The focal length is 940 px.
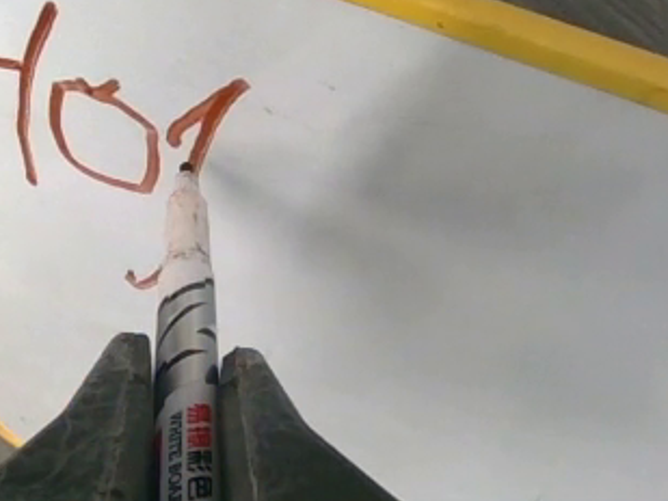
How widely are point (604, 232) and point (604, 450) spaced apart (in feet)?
0.207

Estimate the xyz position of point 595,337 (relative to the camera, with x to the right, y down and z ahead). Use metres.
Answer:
(0.047, 0.016, 0.180)

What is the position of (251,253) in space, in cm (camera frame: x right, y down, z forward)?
(-1.8, 0.1, 20.5)

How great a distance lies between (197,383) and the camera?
0.132 meters

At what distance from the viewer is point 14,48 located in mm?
185

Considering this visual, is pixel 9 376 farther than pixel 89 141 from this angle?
Yes

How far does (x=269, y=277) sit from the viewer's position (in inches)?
8.23

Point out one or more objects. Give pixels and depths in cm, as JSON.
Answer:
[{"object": "marker", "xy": [186, 294], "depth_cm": 14.9}]

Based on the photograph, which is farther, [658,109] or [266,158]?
[266,158]

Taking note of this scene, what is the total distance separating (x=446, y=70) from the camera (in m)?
0.151

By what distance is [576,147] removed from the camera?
0.499ft

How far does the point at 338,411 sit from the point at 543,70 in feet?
0.380

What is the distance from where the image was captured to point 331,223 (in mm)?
188

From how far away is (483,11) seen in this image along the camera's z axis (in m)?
0.144

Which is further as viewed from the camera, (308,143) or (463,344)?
(463,344)

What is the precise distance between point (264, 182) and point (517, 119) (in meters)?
0.055

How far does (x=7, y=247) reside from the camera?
0.804ft

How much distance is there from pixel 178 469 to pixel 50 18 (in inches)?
3.94
